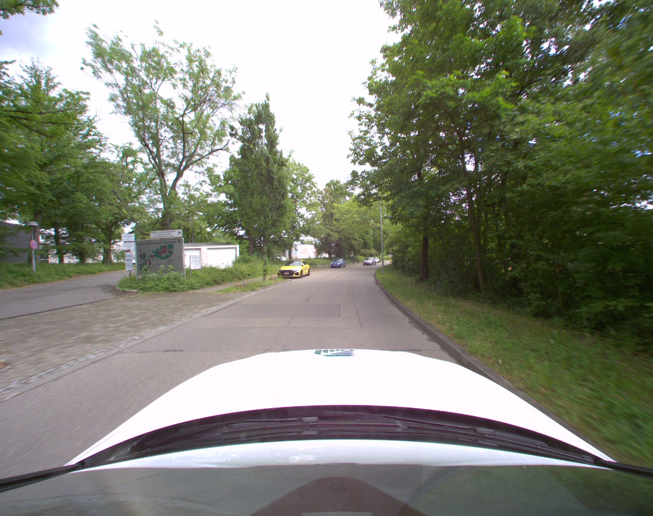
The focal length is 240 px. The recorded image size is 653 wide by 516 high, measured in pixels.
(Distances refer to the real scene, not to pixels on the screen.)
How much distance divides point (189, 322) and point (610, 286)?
853cm

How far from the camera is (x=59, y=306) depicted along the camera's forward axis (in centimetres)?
884

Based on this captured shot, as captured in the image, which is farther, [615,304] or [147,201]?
[147,201]

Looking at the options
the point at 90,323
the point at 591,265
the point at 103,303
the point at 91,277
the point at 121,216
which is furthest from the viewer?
the point at 121,216

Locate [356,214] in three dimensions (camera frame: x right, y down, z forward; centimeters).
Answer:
(321, -529, 3139)

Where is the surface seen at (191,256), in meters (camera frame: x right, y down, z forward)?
(-7.87, 0.00, 13.74)

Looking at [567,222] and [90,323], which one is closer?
[567,222]

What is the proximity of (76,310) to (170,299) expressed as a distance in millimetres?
2601

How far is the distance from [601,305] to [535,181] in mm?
2493

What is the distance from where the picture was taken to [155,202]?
1468 cm

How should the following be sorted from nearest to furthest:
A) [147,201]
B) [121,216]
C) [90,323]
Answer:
[90,323]
[147,201]
[121,216]

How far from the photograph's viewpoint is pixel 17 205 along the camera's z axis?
686 inches

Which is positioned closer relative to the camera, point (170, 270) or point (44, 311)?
point (44, 311)

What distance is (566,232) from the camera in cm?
465

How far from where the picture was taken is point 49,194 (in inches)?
763

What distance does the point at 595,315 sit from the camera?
4.27 metres

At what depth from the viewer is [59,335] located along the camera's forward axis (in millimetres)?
5218

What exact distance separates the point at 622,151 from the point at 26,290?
23340 mm

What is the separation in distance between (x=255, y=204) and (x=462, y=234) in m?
10.7

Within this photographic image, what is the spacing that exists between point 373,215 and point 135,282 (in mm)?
24591

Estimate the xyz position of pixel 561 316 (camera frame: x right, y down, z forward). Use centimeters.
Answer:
(452, 116, 480)

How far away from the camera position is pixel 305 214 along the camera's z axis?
1396 inches

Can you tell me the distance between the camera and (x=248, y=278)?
18.7m
